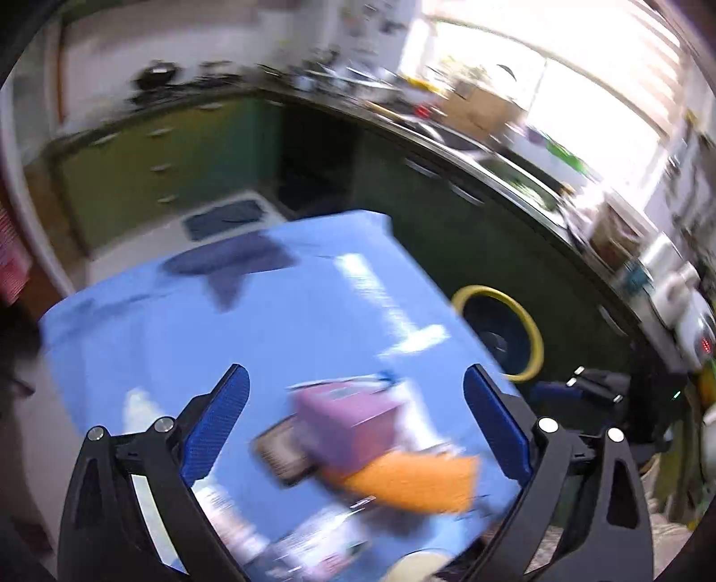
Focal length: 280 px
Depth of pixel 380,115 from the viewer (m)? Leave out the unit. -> 0.946
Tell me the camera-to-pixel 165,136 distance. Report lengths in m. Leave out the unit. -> 1.030
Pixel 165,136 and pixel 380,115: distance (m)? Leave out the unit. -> 1.123
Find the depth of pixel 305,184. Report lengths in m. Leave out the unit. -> 1.352
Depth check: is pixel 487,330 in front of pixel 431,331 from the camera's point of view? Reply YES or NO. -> NO
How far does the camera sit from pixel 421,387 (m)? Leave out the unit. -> 0.337
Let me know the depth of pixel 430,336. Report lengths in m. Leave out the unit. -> 0.394
